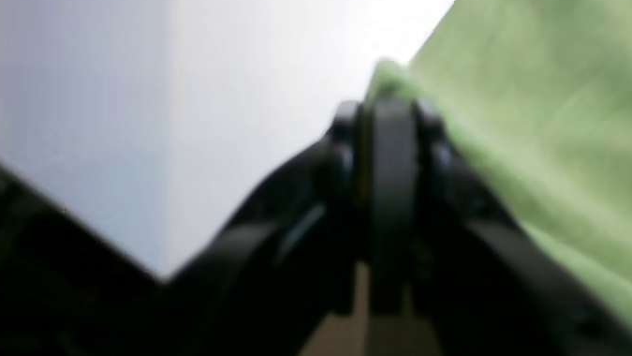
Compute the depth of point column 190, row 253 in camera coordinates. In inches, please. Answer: 9 inches
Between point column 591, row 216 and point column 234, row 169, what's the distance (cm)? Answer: 16 centimetres
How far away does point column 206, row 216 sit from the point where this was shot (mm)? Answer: 226 millimetres
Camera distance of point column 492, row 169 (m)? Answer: 0.22 metres
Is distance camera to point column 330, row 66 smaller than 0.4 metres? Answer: yes
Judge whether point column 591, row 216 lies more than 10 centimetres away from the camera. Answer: yes
